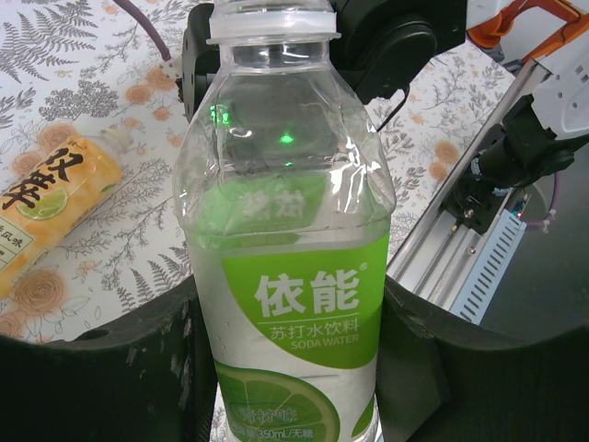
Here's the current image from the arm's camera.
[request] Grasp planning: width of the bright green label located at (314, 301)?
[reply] 1.4 in
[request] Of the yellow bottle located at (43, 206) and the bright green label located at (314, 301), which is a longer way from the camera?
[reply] the yellow bottle
